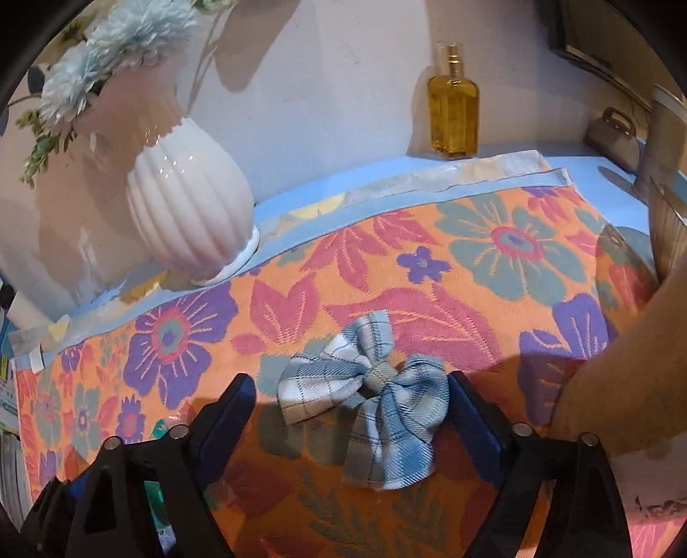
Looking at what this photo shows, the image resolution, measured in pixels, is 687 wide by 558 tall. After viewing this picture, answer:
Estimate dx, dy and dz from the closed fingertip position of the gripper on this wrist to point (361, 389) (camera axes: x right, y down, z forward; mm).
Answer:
(6, 2, -15)

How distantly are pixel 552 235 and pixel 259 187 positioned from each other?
27.0 centimetres

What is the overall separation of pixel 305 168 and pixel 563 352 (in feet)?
0.89

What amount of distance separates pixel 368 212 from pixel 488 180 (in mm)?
121

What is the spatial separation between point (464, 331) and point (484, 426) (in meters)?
0.06

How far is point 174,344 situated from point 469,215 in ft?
0.74

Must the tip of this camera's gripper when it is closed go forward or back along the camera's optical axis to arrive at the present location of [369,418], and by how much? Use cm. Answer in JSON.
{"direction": "back", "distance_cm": 3.3}

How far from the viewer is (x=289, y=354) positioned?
13.6cm

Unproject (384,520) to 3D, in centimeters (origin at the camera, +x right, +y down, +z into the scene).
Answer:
(1.6, 9.0, 8.2)

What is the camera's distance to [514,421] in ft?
0.31

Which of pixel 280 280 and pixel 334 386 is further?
pixel 280 280

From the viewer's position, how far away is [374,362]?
11.6 centimetres

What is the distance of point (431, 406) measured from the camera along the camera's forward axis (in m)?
0.09

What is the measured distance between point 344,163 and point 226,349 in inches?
8.65

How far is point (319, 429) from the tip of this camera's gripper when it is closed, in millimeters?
31

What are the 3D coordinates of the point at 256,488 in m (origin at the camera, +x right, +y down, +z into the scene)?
(-0.042, 0.087, 0.097)

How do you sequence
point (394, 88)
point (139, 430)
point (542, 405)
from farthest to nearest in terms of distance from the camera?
point (394, 88), point (139, 430), point (542, 405)

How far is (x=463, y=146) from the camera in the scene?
0.24 meters

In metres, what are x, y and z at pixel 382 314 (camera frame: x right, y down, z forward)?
(0.018, 0.006, 0.129)

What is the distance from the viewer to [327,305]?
0.489ft

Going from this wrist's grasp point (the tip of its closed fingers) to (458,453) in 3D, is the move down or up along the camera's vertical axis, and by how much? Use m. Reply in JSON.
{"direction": "down", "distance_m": 0.027}

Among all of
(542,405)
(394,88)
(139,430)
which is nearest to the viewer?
(542,405)

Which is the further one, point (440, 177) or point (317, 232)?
point (440, 177)

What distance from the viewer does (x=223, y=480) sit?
10.0 centimetres

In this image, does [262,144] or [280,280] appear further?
[262,144]

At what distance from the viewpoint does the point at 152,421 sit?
0.401 feet

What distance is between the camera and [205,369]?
139 millimetres
